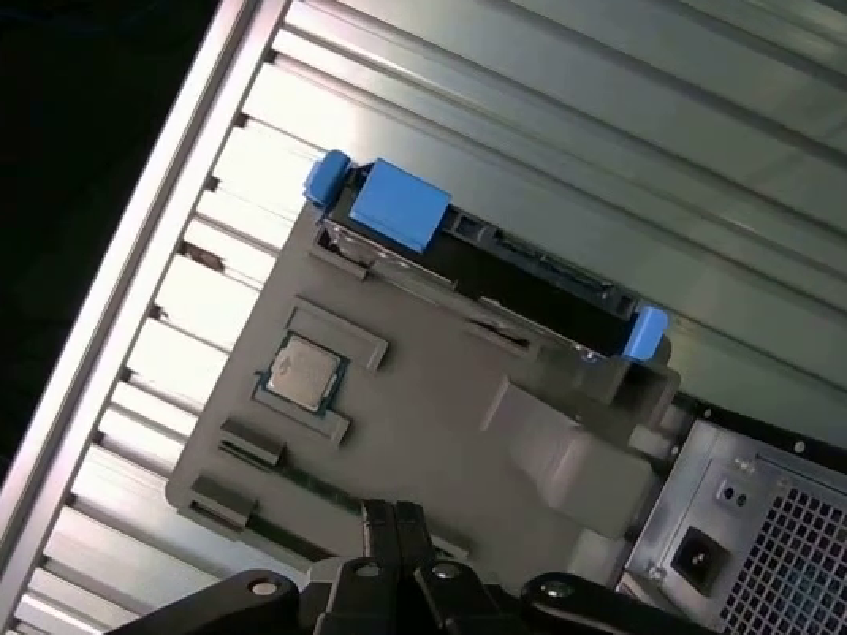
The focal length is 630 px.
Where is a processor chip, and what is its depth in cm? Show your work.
Position in the image: (306, 369)
Edge pixels: (274, 358), (335, 389)
Span in pixels = √((335 − 274)² + (389 − 358)²) = 68 px
Real span ≈ 3.7 cm
Depth = focal length × real span ÷ span in pixels = 630 × 3.7 ÷ 68 = 34.3 cm
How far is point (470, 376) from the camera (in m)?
0.346
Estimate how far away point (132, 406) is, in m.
0.359
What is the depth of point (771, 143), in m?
0.348
